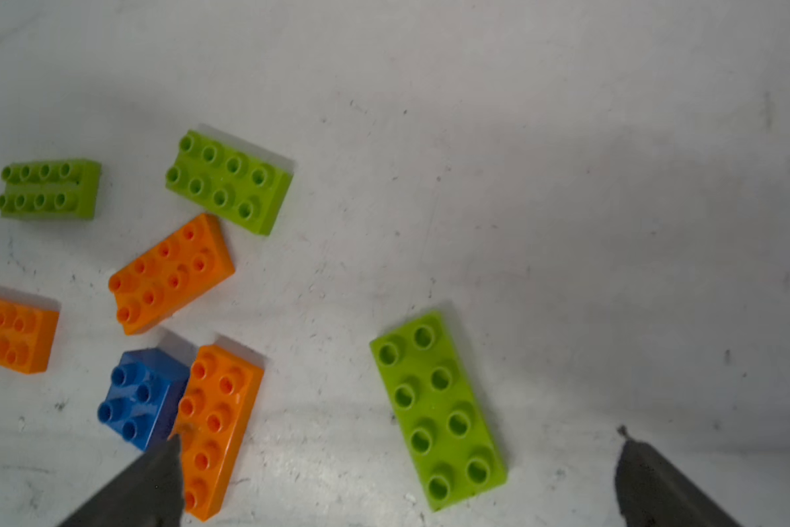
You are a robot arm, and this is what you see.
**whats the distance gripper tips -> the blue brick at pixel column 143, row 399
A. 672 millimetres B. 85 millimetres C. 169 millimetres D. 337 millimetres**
C

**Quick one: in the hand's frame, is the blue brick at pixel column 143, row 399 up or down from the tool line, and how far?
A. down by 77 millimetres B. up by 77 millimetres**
A

